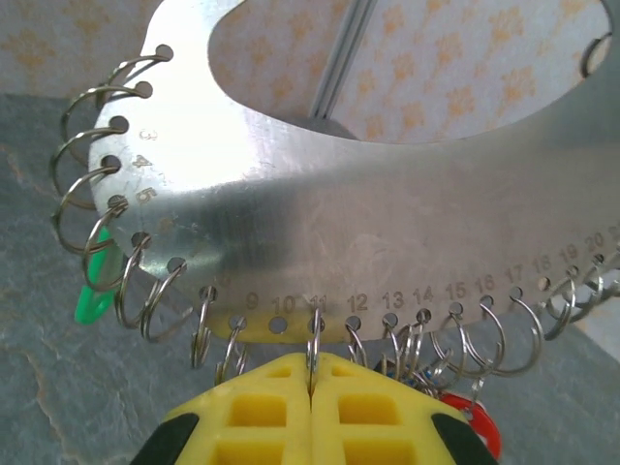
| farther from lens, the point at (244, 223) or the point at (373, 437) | The point at (244, 223) |
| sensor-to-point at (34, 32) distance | 51 centimeters |
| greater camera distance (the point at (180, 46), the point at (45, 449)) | The point at (45, 449) |
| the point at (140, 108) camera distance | 9 centimeters |
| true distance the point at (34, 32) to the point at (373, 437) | 67 centimeters |
